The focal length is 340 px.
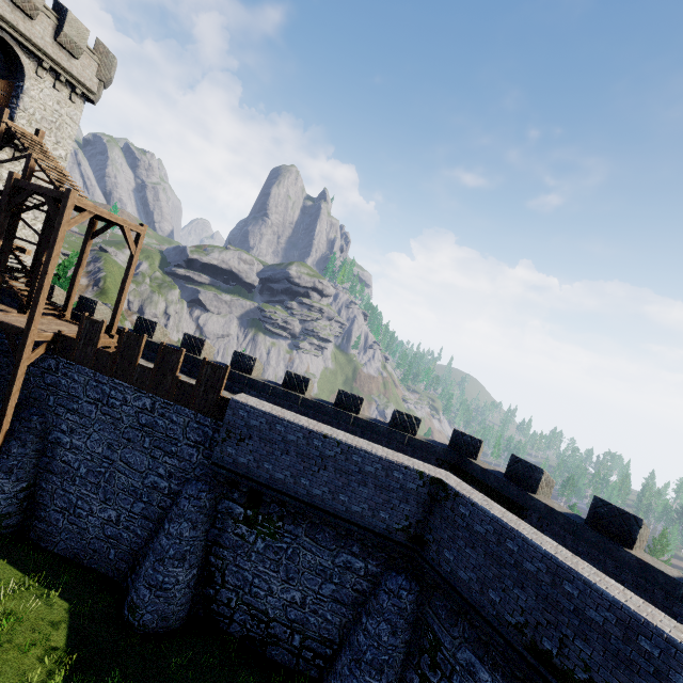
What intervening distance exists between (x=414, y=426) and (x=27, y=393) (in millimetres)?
17572

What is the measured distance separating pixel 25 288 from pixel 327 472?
17.7 metres

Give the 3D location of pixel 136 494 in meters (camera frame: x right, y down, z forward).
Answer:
(-8.55, 6.38, 14.22)

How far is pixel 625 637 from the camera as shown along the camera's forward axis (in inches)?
287

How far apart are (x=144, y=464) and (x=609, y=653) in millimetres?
15631

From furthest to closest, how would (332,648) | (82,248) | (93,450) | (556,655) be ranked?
(82,248), (93,450), (332,648), (556,655)

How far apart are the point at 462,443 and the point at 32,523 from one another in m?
19.5

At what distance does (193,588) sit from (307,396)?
8.80 m

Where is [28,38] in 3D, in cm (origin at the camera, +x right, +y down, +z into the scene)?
(-1681, -1624, 1833)

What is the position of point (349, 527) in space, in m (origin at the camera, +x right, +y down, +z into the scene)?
(0.29, 6.66, 12.21)

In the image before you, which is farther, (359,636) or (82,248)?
(82,248)

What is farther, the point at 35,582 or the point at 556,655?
the point at 35,582

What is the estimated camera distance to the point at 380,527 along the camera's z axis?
11938 millimetres

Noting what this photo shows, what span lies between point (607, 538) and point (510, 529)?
4.26 meters

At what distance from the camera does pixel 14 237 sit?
16609 mm

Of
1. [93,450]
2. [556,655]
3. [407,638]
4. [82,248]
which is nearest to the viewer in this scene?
[556,655]

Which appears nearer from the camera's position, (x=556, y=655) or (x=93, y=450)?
(x=556, y=655)

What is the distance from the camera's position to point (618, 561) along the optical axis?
1058 centimetres

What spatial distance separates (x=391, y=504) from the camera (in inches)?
468

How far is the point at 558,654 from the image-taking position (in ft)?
26.5

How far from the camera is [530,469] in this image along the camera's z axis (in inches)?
527

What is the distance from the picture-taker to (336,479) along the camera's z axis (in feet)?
40.2

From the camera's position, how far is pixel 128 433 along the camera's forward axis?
14.3 m
